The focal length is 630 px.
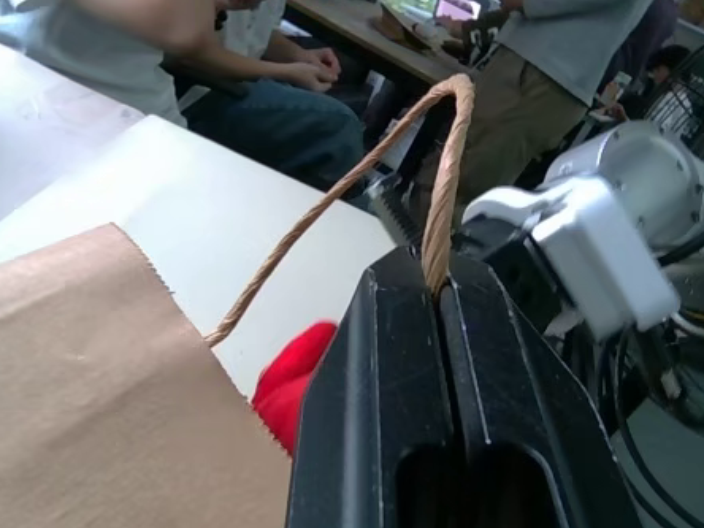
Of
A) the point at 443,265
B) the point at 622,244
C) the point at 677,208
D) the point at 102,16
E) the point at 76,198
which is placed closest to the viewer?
the point at 443,265

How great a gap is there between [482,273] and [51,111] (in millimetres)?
572

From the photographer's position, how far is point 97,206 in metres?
0.474

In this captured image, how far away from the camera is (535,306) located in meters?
0.198

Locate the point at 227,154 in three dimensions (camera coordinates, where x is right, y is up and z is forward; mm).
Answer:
(-129, 115, 651)

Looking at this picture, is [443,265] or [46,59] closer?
[443,265]

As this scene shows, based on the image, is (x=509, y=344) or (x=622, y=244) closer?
(x=509, y=344)

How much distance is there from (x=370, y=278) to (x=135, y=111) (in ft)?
2.034

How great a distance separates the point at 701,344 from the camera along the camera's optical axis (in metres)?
0.337

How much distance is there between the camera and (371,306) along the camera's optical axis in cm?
7.3

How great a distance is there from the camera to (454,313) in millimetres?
73

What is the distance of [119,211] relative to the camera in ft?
1.584

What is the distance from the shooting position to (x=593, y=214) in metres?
0.180

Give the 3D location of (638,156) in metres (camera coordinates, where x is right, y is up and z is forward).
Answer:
(0.129, 0.049, 0.276)

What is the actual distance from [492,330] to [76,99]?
0.625 metres

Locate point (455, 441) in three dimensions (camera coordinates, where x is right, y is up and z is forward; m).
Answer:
(0.010, -0.017, 0.061)

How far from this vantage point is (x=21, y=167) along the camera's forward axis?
47.1 centimetres

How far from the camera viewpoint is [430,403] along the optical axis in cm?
6.2

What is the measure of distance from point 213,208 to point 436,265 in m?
0.482

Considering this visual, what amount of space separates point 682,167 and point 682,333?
0.106 metres

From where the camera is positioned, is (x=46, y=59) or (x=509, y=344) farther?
(x=46, y=59)

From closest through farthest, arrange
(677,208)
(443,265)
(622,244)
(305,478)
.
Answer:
(305,478) < (443,265) < (622,244) < (677,208)
